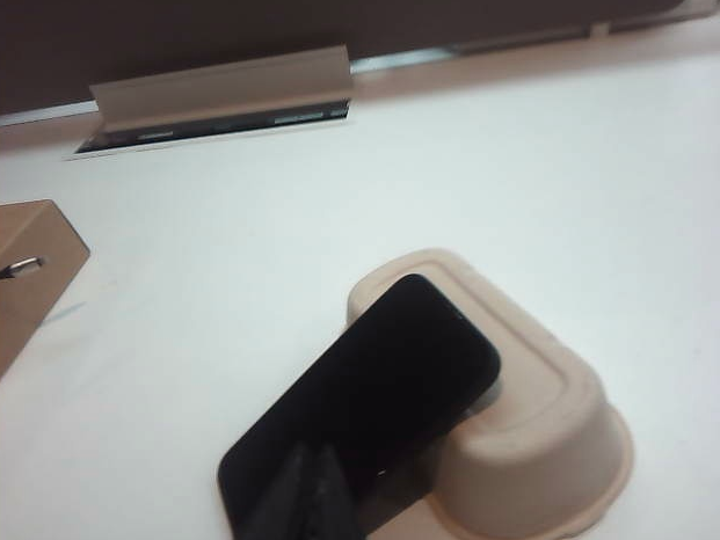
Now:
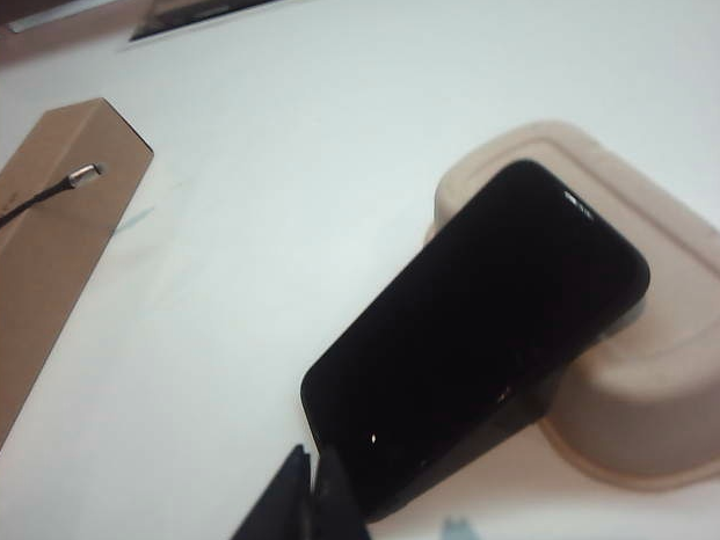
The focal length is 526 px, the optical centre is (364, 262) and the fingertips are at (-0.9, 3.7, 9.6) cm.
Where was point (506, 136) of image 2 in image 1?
[404, 257]
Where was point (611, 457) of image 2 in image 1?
[480, 522]
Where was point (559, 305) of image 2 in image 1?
[437, 385]
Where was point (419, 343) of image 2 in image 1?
[328, 420]
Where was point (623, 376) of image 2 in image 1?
[485, 444]
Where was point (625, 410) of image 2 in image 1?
[487, 473]
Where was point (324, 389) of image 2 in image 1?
[241, 469]
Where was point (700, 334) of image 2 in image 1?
[540, 412]
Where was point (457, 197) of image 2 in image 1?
[364, 301]
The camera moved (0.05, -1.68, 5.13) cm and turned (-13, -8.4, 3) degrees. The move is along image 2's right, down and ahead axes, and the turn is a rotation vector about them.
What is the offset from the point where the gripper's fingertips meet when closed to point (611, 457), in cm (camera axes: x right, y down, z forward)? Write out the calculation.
Same point in image 1: (480, 522)
Lens distortion: small
Corrected for the turn = (480, 522) rotated by (13, 8.4, -3) degrees = (562, 386)
Parallax in y = 386 - 457 = -71 px
Pixels from centre = 386 - 262 = 124 px
Depth = (focal length · move down - pixels from centre · move ahead) / parallax = (526 · (-1.68) - 124 · 5.13) / (-71) = (-883.68 - 636.12) / (-71) = -1519.8 / (-71) = 21.4 cm
Right of the camera = (x - centre x) · depth / focal length = (611 - 364) · 21.4 / 526 = 10.0 cm
Down from the camera = (y - centre y) · depth / focal length = (457 - 262) · 21.4 / 526 = 7.9 cm
Offset = (right, down, depth) - fingertips = (10.0, 7.9, 21.4) - (-0.9, 3.7, 9.6) = (10.9, 4.2, 11.8) cm
Would closing now pinch that exact spot? no
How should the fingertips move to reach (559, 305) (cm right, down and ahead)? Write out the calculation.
Same point in image 1: (437, 385)
Lens distortion: small
Corrected for the turn = (437, 385) rotated by (13, 8.4, -3) degrees = (518, 259)
Parallax in y = 259 - 305 = -46 px
Pixels from centre = 259 - 262 = -3 px
Depth = (focal length · move down - pixels from centre · move ahead) / parallax = (526 · (-1.68) - (-3) · 5.13) / (-46) = (-883.68 - (-15.39)) / (-46) = -868.29 / (-46) = 18.9 cm
Right of the camera = (x - centre x) · depth / focal length = (559 - 364) · 18.9 / 526 = 7.0 cm
Down from the camera = (y - centre y) · depth / focal length = (305 - 262) · 18.9 / 526 = 1.5 cm
Offset = (right, down, depth) - fingertips = (7.0, 1.5, 18.9) - (-0.9, 3.7, 9.6) = (7.9, -2.2, 9.3) cm
Would closing now pinch that exact spot? no
